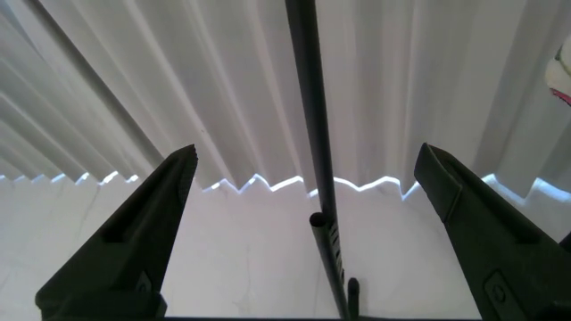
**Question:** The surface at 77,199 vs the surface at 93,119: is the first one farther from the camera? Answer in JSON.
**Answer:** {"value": true}

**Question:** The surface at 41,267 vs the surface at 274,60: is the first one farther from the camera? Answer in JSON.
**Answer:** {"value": true}

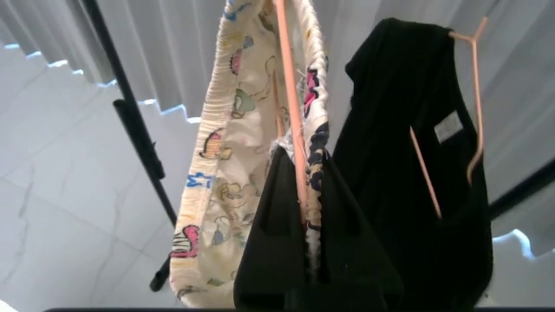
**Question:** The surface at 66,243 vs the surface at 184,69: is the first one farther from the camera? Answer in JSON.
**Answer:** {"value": false}

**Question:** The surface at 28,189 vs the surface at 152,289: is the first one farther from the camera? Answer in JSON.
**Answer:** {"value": true}

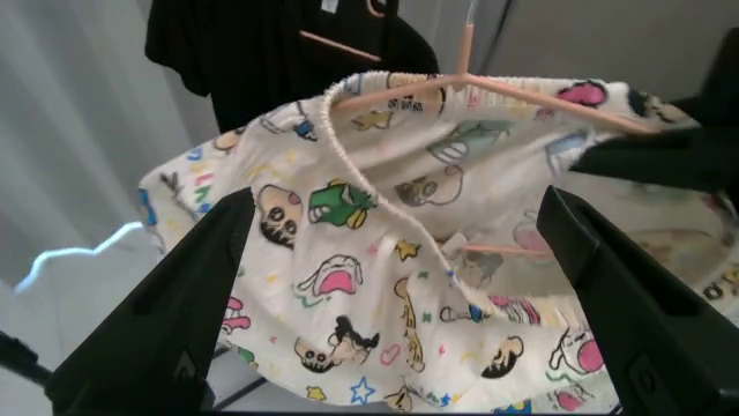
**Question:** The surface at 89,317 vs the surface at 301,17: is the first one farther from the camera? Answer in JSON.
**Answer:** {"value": true}

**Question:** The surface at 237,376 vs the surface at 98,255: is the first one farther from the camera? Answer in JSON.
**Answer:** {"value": false}

